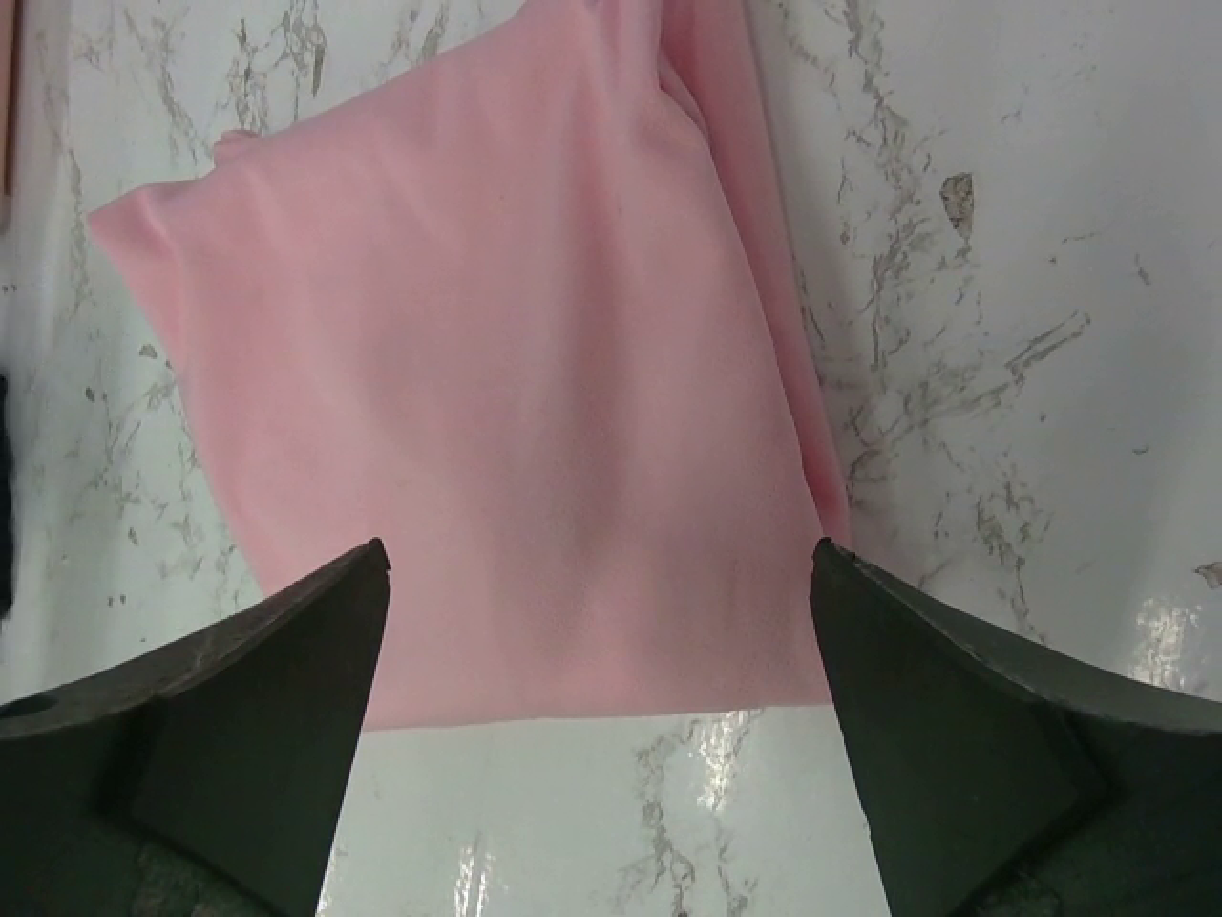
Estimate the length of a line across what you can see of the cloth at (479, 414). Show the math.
True size ≈ 18.7 cm
Edges: (408, 72), (542, 716)
Size in the image = √((542 - 408)² + (716 - 72)²) = 658 px
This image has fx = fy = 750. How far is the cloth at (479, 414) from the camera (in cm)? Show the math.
Distance = focal length × true size / size in the image = 750 × 18.7 / 658 = 21.3 cm
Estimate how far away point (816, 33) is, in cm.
19.2
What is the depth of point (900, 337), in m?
0.181
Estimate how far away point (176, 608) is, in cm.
34.8
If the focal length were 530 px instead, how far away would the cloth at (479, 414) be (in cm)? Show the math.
Distance = focal length × true size / size in the image = 530 × 18.7 / 658 = 15.1 cm
